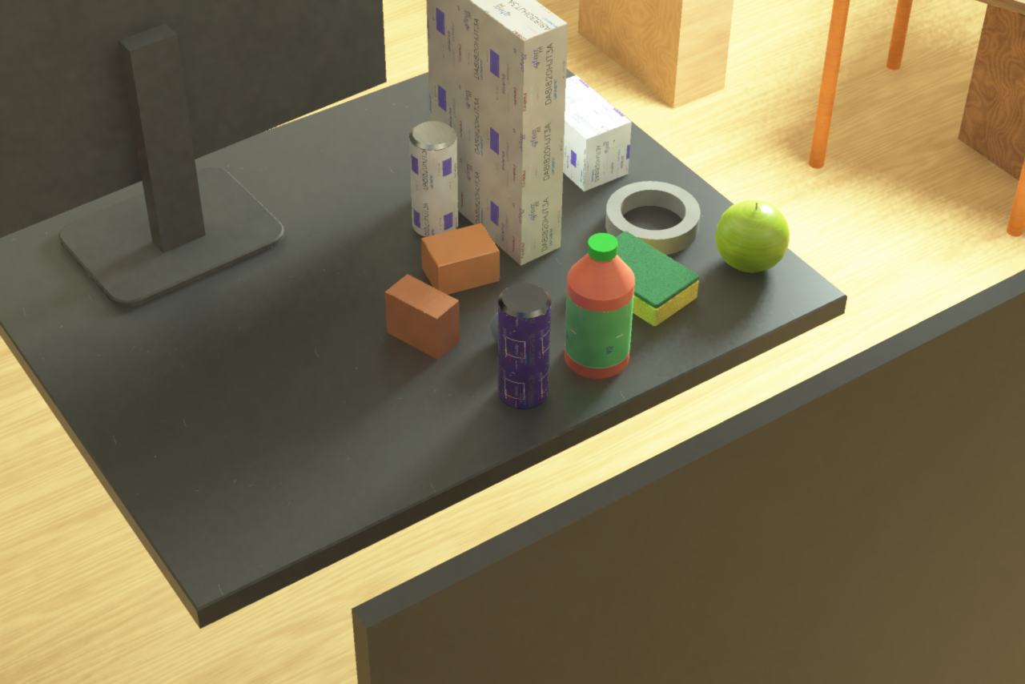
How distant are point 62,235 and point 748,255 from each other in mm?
781

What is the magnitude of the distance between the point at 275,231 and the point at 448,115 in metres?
0.240

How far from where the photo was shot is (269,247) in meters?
2.011

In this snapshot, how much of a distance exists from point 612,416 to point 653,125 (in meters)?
1.590

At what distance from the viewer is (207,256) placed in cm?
198.7

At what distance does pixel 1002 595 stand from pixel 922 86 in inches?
73.62

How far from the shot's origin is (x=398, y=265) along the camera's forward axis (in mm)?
1994

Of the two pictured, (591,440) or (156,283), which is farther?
(591,440)

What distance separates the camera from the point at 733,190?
3192 mm

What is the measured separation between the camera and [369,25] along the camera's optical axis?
2.026 metres

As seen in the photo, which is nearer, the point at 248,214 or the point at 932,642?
the point at 932,642

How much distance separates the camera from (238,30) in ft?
6.277

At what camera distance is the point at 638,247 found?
1.970m

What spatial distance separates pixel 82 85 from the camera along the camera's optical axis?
1827 millimetres

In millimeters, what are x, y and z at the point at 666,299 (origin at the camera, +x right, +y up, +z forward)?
(167, 46, 1906)

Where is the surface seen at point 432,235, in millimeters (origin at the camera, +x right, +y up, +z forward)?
(-93, 123, 2019)

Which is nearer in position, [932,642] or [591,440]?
[932,642]
